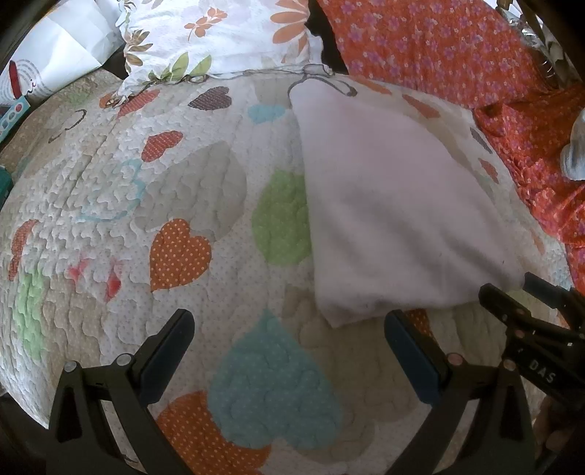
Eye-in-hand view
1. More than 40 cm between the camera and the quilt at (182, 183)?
nope
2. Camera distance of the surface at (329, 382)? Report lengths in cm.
12.1 cm
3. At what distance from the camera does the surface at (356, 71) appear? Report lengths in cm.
40.8 cm
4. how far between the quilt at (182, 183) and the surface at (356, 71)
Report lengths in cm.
49.7 cm
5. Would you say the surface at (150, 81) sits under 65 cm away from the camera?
yep
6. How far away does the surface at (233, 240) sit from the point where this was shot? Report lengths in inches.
6.6 in
